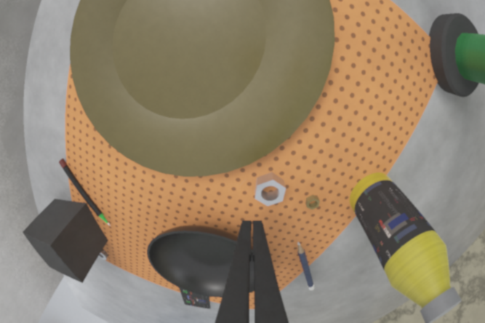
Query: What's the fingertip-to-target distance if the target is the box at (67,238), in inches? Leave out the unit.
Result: 9.2
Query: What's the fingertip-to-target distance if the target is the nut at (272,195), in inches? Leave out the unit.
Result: 1.7
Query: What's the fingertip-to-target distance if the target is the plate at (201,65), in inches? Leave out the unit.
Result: 5.1
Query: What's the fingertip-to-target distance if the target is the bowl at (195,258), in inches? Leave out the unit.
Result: 5.6
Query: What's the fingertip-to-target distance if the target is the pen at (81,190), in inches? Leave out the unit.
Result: 8.8
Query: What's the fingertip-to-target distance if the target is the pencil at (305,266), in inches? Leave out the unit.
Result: 5.8
